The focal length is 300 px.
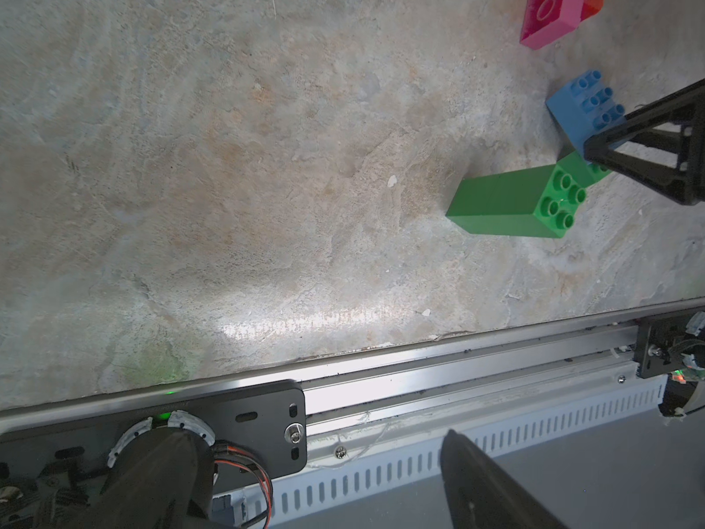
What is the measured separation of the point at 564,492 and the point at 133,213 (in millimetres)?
530

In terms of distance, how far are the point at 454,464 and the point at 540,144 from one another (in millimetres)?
284

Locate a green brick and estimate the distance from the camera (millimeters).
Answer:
(580, 166), 290 millimeters

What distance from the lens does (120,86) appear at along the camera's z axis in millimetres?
157

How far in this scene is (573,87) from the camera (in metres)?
0.272

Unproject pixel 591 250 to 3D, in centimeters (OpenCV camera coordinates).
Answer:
(24.2, -1.3, 33.6)

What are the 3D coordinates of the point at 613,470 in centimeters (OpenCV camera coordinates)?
(33.3, 24.9, 41.3)

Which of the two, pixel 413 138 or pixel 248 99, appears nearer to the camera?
pixel 248 99

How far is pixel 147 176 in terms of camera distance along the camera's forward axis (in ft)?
0.550

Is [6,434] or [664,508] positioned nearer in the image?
[6,434]

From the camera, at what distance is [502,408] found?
315 mm

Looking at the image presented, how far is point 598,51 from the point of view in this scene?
0.294m

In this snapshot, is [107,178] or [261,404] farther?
[261,404]

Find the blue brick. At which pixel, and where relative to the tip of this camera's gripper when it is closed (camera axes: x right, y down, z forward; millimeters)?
(586, 110), offset (201, -173, 182)

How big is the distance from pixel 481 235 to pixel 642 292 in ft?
0.824

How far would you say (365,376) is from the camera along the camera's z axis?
0.249 metres

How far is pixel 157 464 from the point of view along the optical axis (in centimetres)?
7.0

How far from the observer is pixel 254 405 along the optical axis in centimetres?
20.1

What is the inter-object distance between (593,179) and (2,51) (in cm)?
41.7
